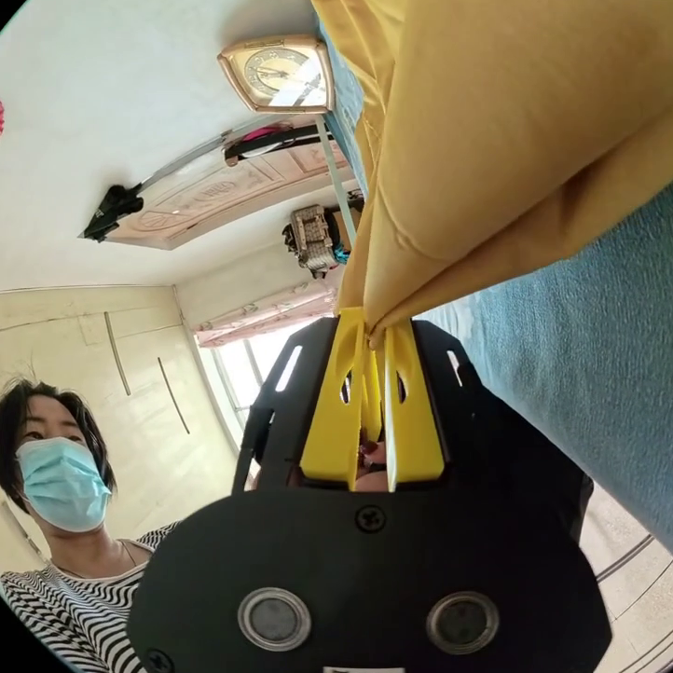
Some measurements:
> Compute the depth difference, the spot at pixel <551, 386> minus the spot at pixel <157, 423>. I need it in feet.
-10.1 ft.
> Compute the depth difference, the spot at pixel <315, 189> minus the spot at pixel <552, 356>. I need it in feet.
7.6 ft.
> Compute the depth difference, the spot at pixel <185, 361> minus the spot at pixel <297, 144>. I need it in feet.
9.1 ft.
